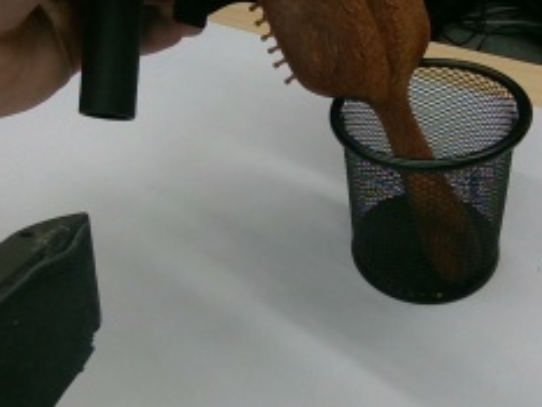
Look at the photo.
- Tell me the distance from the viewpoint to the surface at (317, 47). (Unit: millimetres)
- Roughly 226 millimetres.
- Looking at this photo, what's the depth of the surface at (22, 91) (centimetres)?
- Roughly 21.6 centimetres.
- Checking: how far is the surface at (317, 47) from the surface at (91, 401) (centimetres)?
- Roughly 20.5 centimetres.
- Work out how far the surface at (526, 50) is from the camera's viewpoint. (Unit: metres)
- Roughly 1.577 metres.
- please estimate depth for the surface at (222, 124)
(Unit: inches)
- Roughly 16.9 inches.
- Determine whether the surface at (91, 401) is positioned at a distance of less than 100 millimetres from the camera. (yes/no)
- No.
